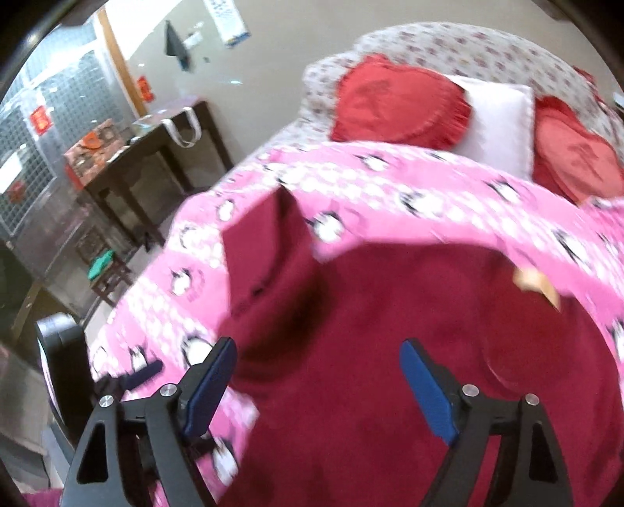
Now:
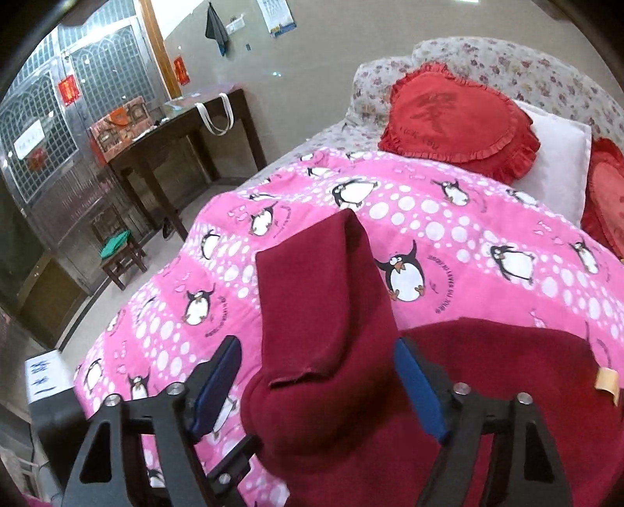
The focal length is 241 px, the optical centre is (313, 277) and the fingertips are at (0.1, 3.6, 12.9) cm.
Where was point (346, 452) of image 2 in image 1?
[294, 360]
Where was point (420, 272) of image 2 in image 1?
[340, 221]
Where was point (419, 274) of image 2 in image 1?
[339, 223]
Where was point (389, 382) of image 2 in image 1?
[315, 294]
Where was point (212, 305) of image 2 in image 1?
[192, 278]
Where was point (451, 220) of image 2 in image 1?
[367, 181]
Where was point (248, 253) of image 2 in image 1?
[217, 235]
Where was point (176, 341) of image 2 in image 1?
[166, 310]
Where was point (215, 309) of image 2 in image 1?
[195, 279]
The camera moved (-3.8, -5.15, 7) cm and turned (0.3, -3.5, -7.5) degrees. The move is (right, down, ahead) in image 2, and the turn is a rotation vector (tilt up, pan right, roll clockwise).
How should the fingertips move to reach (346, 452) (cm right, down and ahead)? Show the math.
Same point in image 1: (294, 360)
Lens distortion: too large to triangulate
Depth by eye: about 13.6 cm
Right of the camera: about 2.3 cm
Down from the camera: about 12.3 cm
From the fingertips = (right, down, depth) - fingertips = (2.3, 12.3, 13.6) - (0.1, 3.6, 12.9) = (2.2, 8.7, 0.7) cm
Would closing now pinch that exact spot? no
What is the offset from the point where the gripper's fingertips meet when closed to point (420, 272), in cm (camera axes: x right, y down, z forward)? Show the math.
Same point in image 1: (340, 221)
Lens distortion: too large to triangulate
Depth by eye: about 18.9 cm
Right of the camera: about 9.0 cm
Down from the camera: about -0.4 cm
From the fingertips = (right, down, depth) - fingertips = (9.0, -0.4, 18.9) - (0.1, 3.6, 12.9) = (8.9, -4.0, 6.0) cm
Would closing now pinch that exact spot? no
